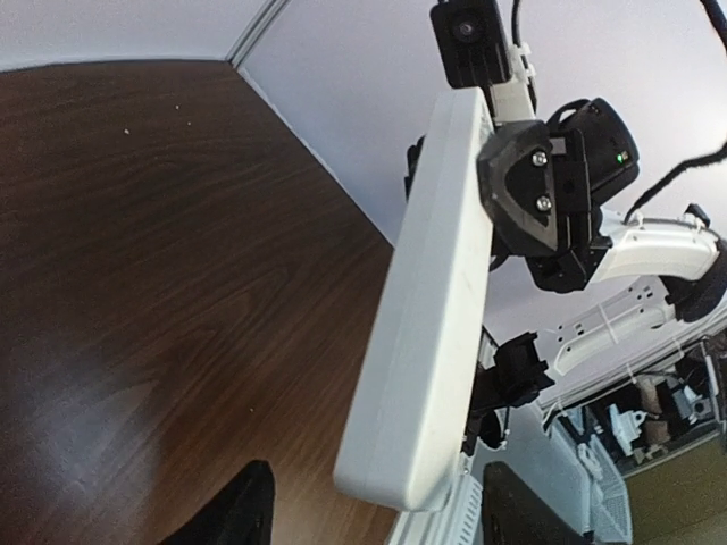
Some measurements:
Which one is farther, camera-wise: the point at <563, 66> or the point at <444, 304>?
The point at <563, 66> is deeper.
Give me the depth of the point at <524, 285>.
Estimated at 69.7 centimetres.
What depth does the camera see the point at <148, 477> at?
22.5 centimetres, roughly.
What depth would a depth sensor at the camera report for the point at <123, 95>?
Approximately 39.4 centimetres.
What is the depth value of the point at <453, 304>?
9.2 centimetres or so.
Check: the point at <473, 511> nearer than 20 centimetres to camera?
Nope.
